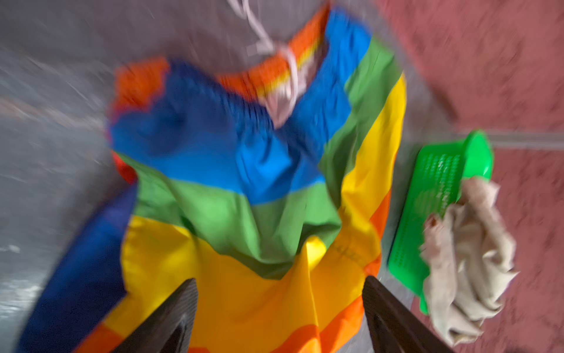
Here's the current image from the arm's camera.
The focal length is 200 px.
1. In three-dimensional space, how far apart are the surface at (226,242) and the surface at (476,225) in millimeters?
442 millimeters
2. How far into the scene is the surface at (162,166), counting from the camera in millimeters?
106 millimeters
3. does the surface at (130,229) sit closer to the lens than the surface at (476,225) does
Answer yes or no.
Yes
4. Is the surface at (181,114) further back in the scene than the surface at (226,242)? Answer yes or no.
No
5. The surface at (58,326) vs the surface at (78,215), which is nearer the lens?
The surface at (58,326)
